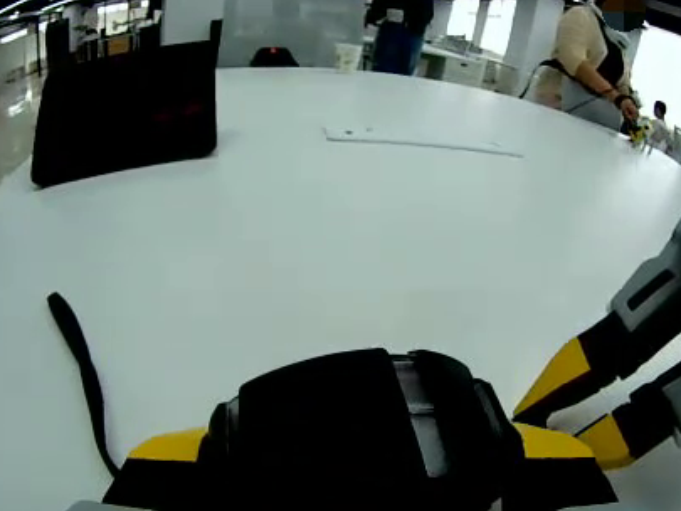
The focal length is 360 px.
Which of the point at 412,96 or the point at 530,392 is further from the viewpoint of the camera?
the point at 412,96

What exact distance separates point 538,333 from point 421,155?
11.19 inches

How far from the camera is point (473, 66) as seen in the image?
2884 millimetres

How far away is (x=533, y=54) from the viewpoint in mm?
4381

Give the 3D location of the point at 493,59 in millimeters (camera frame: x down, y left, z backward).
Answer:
(-3125, -2323, -4611)

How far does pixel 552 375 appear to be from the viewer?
0.457 feet

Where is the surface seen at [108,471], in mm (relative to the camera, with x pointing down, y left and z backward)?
(92, 105, -109)

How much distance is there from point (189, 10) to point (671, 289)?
16.029ft

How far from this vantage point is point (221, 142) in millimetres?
398

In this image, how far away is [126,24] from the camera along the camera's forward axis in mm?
3710

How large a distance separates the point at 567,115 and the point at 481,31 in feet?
18.065

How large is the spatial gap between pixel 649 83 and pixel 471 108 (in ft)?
17.598

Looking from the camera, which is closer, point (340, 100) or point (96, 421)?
point (96, 421)

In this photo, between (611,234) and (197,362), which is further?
(611,234)

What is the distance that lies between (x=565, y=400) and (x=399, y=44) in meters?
2.703

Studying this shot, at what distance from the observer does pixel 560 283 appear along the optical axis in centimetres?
24.8

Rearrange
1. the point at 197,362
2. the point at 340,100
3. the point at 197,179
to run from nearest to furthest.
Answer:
the point at 197,362 < the point at 197,179 < the point at 340,100

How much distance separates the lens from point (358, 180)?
34.4 centimetres

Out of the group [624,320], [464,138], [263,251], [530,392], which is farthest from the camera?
[464,138]

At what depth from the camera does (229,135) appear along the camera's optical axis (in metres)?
0.419

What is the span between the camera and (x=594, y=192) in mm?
434

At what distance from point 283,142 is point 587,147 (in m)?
0.742

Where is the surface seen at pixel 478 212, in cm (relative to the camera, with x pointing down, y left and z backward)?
(-4.2, -13.1, -32.2)
